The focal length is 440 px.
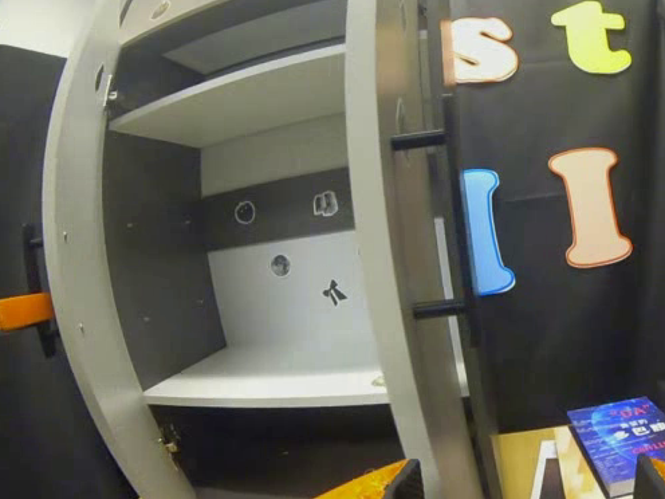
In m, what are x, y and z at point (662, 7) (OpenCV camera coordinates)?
(0.296, -0.312, 0.288)

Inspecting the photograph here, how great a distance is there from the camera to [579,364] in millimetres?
338

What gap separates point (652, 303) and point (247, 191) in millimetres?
367

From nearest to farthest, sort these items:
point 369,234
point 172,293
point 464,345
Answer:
point 369,234 < point 464,345 < point 172,293

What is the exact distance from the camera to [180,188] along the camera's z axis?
0.945 feet

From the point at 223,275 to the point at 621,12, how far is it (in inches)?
18.35

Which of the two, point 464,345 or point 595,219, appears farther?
point 595,219

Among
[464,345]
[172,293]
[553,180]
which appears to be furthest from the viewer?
[553,180]

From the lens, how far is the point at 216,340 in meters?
0.310

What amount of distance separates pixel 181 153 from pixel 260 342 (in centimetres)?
16.0

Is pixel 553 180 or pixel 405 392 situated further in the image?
pixel 553 180

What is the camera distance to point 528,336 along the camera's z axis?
0.349 metres

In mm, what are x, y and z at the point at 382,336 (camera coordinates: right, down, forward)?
(8, 17, 73)

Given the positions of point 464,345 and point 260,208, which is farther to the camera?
point 260,208

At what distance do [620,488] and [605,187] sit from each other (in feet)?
0.955

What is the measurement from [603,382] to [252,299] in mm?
331

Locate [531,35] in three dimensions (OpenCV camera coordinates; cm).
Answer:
(16.7, -24.7, 34.7)

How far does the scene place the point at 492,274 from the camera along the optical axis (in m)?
0.349

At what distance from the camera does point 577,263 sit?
334 mm

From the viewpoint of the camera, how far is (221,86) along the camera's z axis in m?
0.191

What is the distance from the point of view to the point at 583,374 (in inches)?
13.26

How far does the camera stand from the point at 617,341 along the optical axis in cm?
32.7

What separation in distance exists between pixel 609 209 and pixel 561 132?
3.72 inches
